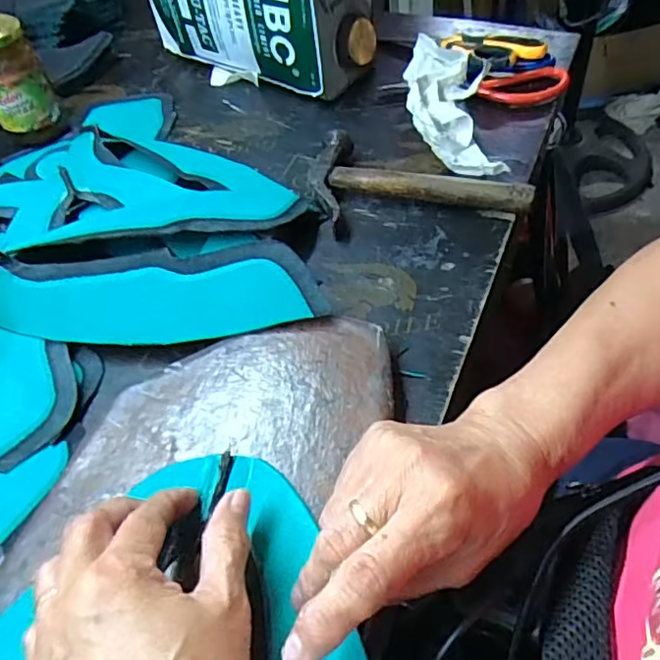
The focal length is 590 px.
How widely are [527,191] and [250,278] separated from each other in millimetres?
225

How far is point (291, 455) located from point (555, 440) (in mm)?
142

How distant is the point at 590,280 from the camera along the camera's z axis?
84.1cm

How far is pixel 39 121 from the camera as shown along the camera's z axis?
23.04 inches

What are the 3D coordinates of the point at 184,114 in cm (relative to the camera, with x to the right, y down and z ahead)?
(-15.2, -22.6, 61.7)

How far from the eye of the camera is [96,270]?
1.367 feet

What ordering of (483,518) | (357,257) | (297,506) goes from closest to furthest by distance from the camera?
(483,518)
(297,506)
(357,257)

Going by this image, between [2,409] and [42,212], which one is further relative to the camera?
[42,212]

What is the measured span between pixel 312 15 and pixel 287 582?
1.582 ft

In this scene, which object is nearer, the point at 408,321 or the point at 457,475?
the point at 457,475

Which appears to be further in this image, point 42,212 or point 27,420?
point 42,212

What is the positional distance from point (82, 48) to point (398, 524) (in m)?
0.693

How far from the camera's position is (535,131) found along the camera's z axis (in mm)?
529

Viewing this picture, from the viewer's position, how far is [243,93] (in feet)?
2.062

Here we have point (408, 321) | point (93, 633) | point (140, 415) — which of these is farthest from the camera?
point (408, 321)

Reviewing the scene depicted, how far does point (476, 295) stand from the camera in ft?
1.365

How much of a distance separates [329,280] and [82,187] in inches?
8.99

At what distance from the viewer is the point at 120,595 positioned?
23.0 centimetres

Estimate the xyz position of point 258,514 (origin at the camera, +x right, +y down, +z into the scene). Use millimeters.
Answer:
(-36, 95, 315)

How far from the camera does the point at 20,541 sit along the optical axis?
0.327m

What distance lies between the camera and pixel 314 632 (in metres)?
0.226

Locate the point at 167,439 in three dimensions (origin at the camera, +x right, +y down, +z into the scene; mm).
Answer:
(-94, 63, 353)

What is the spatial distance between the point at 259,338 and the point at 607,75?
1.568 m
